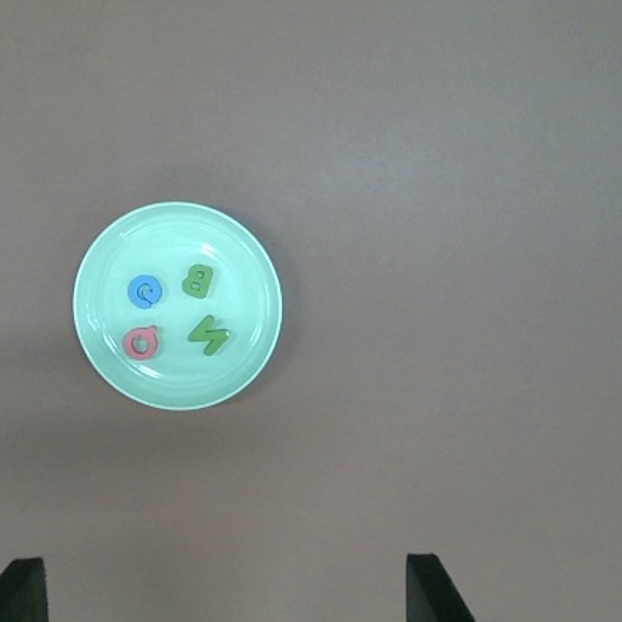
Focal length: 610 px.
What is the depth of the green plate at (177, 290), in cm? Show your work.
Actual span ≈ 19.7 cm
Edges: (177, 203), (177, 410)
Span in the image = 410 - 203 = 207 px
Distance = focal length · actual span / span in the image = 610 · 19.7 / 207 = 58.1 cm
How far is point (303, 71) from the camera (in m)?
0.565
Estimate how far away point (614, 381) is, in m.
0.608
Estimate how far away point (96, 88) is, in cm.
56.9
